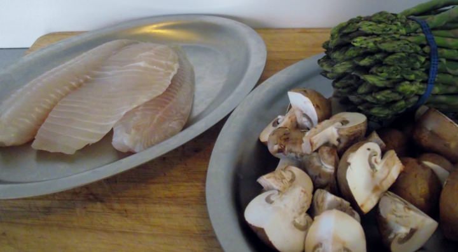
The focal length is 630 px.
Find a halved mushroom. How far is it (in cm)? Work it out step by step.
Position in the image: (366, 174)
Edge pixels: (351, 202), (380, 148)
Apparent size = √((380 - 351)² + (202 - 148)²) = 61 px
True size ≈ 4.5 cm
Depth = focal length × true size / apparent size = 630 × 4.5 / 61 = 46.5 cm
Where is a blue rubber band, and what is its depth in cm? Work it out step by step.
Position in the image: (432, 61)
Edge pixels: (424, 20), (425, 101)
Apparent size = √((425 - 424)² + (101 - 20)²) = 81 px
True size ≈ 6.2 cm
Depth = focal length × true size / apparent size = 630 × 6.2 / 81 = 48.2 cm
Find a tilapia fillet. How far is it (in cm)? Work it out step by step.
Position in the image: (107, 97)
Edge pixels: (34, 148), (172, 49)
Apparent size = √((172 - 34)² + (148 - 49)²) = 170 px
True size ≈ 15.8 cm
Depth = focal length × true size / apparent size = 630 × 15.8 / 170 = 58.6 cm
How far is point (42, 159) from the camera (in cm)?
58.0
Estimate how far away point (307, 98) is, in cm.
50.8
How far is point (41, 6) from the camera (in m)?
0.776
